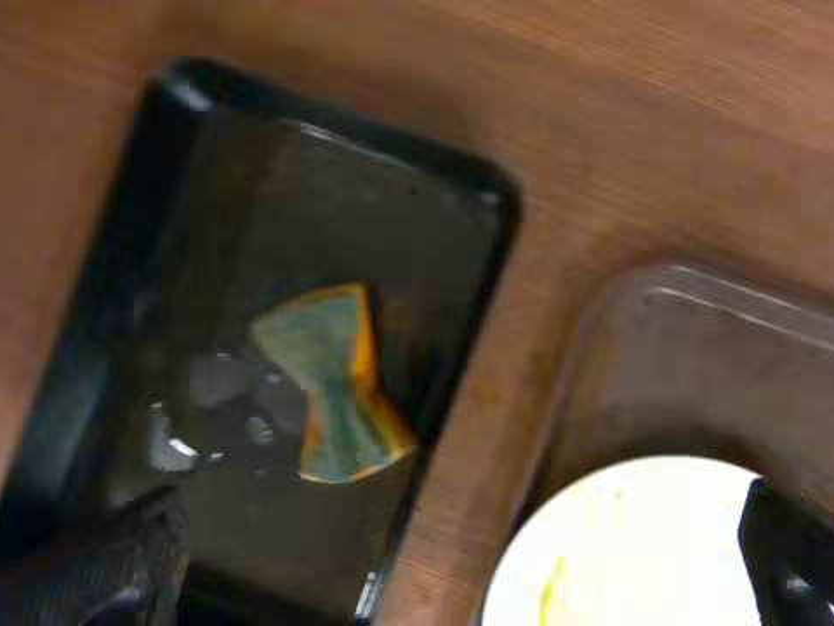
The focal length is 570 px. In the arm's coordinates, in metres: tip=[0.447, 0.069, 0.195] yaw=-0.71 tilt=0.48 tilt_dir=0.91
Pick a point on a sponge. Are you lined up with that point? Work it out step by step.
Sponge: pixel (330, 383)
Going straight down, the gripper lands at: (476, 388)
Error right in the image ≈ -0.071 m
Error up in the image ≈ 0.004 m
Image right, in the arm's axes = (cos(yaw), sin(yaw)) = (cos(-0.71), sin(-0.71)) = (0.758, -0.652)
Image up, in the arm's axes = (-sin(yaw), cos(yaw)) = (0.652, 0.758)
Move = error right * image right + error up * image up = -0.071 * (0.758, -0.652) + 0.004 * (0.652, 0.758) = (-0.051, 0.049) m
Goal = tip + move = (0.447, 0.069) + (-0.051, 0.049) = (0.396, 0.118) m
Distance to move = sqrt((-0.051)^2 + 0.049^2) = 0.071 m
Lined up (within 0.02 m)? 0.071 >= 0.02, so no
